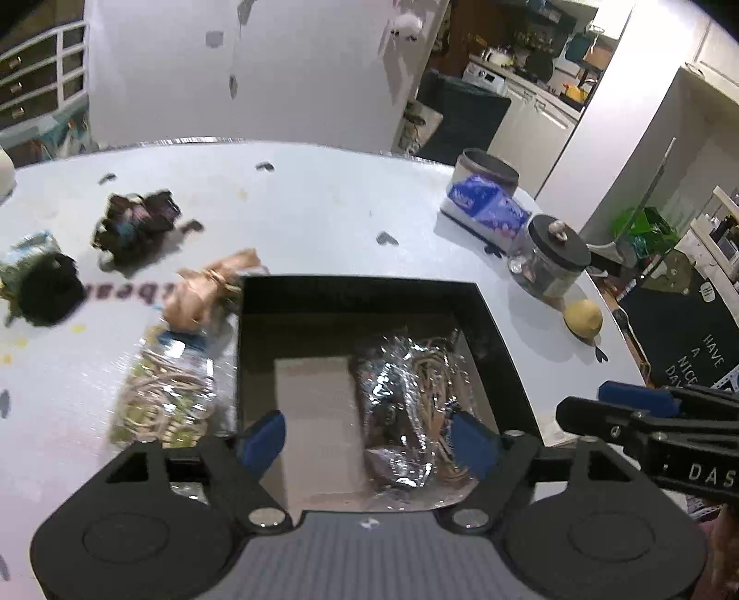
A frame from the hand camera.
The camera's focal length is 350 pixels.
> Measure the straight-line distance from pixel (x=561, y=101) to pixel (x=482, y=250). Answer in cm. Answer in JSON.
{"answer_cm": 184.4}
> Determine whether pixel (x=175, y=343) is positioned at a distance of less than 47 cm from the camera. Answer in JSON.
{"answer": true}
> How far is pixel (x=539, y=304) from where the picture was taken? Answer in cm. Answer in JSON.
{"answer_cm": 41.1}
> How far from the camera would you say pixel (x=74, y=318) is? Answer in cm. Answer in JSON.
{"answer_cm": 24.3}
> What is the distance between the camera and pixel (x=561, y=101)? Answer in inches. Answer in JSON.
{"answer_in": 55.5}
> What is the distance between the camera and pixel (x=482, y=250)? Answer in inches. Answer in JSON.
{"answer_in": 17.6}
